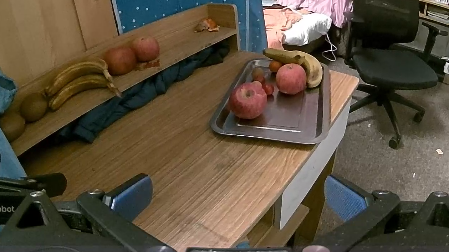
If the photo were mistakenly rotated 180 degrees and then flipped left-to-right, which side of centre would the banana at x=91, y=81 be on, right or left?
left
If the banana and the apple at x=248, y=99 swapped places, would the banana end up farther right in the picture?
yes
